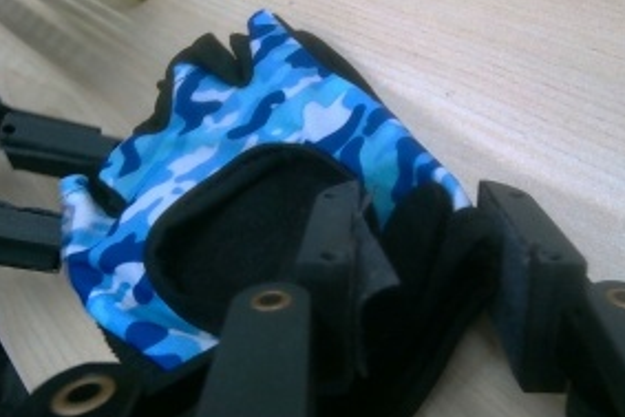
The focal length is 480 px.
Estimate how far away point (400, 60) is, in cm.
14.2
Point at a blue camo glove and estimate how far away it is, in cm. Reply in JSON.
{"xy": [259, 100], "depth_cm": 12.9}
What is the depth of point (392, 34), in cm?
14.7
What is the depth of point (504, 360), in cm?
10.1
